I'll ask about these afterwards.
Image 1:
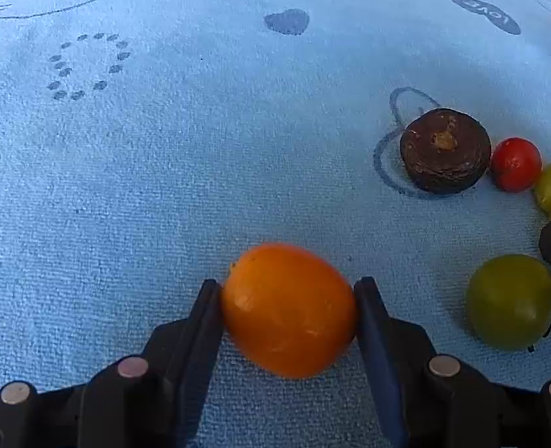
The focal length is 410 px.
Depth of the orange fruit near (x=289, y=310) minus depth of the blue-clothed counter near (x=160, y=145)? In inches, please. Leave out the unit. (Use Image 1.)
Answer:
-2.5
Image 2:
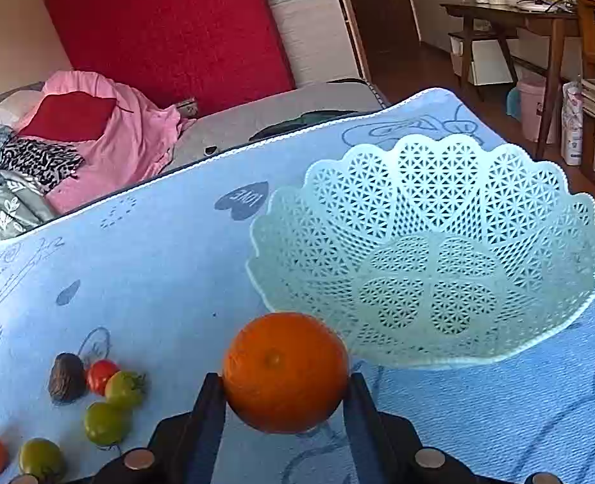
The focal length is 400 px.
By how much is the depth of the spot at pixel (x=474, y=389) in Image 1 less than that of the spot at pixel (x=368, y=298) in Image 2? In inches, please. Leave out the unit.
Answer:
7.3
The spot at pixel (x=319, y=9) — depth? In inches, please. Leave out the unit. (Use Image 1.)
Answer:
10.3
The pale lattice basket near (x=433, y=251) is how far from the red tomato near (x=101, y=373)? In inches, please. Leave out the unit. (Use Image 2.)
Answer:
10.0
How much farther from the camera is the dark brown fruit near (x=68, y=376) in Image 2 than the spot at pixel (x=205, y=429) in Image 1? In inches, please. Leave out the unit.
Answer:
5.4
